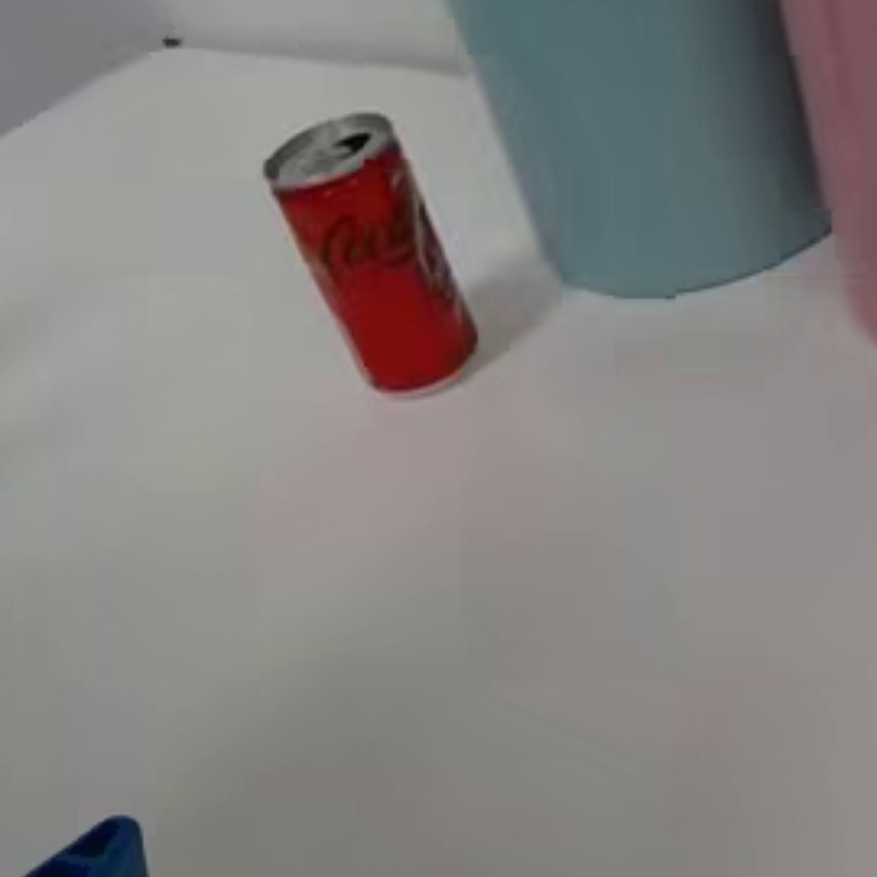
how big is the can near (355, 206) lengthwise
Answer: Approx. 11 cm.
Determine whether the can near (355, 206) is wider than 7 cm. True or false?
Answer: False.
